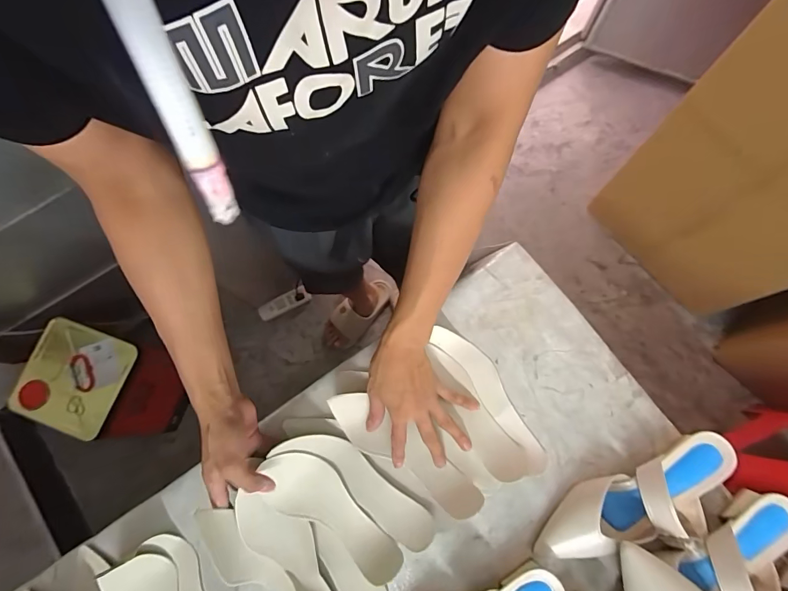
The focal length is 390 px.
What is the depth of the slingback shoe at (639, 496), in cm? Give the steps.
Edges: (534, 551), (737, 461)
Real span across the view ~ 26.2 cm
Span in pixels = sqrt((737 - 534)**2 + (551 - 461)**2) = 222 px
Distance from the camera = focal length * real span / span in pixels = 390 * 26.2 / 222 = 46.0 cm
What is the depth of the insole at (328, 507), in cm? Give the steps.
Edges: (261, 462), (401, 568)
Real span across the view ~ 20.9 cm
Span in pixels = sqrt((401 - 261)**2 + (568 - 462)**2) = 176 px
Distance from the camera = focal length * real span / span in pixels = 390 * 20.9 / 176 = 46.3 cm
